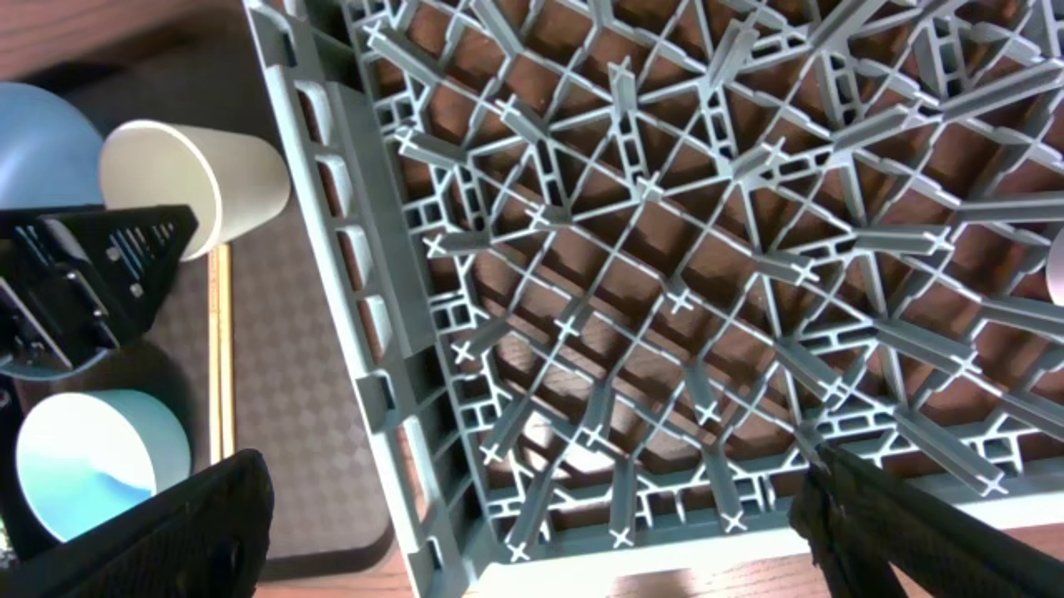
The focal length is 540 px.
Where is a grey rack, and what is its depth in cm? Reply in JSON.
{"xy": [359, 75], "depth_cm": 33.8}
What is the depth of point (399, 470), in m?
0.278
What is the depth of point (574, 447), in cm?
35.3
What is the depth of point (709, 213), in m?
0.312
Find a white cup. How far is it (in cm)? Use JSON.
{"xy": [211, 171], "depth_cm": 28.7}
